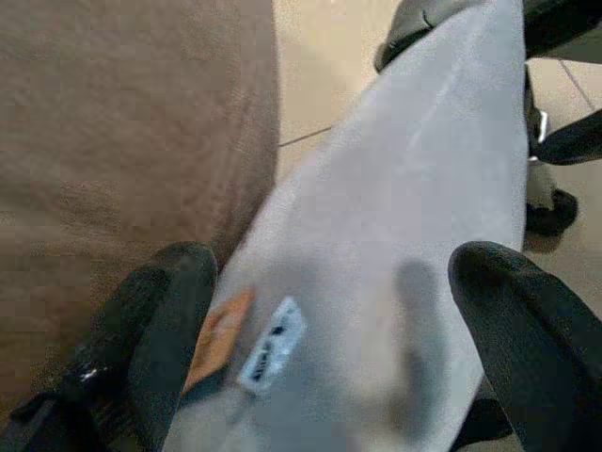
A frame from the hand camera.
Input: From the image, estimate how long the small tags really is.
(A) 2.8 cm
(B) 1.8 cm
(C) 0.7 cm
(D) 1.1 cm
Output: (A) 2.8 cm
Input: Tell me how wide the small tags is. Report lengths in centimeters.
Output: 1.1 cm
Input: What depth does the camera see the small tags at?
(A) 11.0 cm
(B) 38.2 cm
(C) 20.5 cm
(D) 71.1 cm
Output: (A) 11.0 cm
